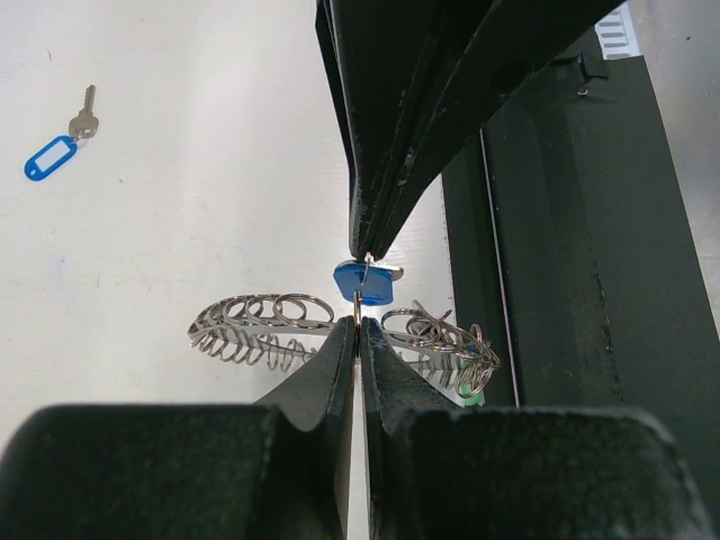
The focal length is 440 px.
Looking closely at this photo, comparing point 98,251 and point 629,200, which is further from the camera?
point 98,251

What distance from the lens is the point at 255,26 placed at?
0.390 metres

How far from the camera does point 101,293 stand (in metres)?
0.332

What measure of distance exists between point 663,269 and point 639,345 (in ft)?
0.186

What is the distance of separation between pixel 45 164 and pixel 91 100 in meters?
0.069

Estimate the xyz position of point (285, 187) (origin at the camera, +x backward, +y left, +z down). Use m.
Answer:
(-0.343, 0.060, -0.070)

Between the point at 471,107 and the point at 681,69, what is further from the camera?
the point at 681,69

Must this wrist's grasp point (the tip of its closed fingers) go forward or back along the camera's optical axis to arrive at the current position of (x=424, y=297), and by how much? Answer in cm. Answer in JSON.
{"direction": "forward", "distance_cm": 16.1}

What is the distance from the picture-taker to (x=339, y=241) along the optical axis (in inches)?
12.87

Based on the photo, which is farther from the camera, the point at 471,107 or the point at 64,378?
the point at 64,378

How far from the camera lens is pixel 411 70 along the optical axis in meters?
0.091

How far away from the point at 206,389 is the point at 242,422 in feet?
0.972

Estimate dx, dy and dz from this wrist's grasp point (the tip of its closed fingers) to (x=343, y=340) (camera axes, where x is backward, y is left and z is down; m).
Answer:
(0.029, 0.003, 0.000)

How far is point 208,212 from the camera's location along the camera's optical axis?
1.126 ft

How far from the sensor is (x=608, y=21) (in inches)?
14.06

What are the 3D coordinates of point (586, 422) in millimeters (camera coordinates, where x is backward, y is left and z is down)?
(-33, -17, 11)

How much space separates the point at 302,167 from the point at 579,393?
0.837 feet

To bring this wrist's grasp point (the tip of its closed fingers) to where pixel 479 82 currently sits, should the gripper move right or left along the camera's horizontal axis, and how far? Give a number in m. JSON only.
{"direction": "right", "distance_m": 0.026}

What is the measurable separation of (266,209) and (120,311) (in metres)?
0.132

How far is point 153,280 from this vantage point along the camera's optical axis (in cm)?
33.1

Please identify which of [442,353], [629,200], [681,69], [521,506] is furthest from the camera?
[681,69]

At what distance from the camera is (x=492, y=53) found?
8.6cm

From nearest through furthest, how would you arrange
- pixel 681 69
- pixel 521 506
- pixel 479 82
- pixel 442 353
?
pixel 521 506 < pixel 479 82 < pixel 442 353 < pixel 681 69

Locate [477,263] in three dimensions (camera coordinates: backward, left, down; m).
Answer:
(-0.316, -0.082, -0.010)

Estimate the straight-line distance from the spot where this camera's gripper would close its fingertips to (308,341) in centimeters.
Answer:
16.5

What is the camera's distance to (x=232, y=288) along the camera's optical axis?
0.324m

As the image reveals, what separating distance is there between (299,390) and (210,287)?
26.0 centimetres
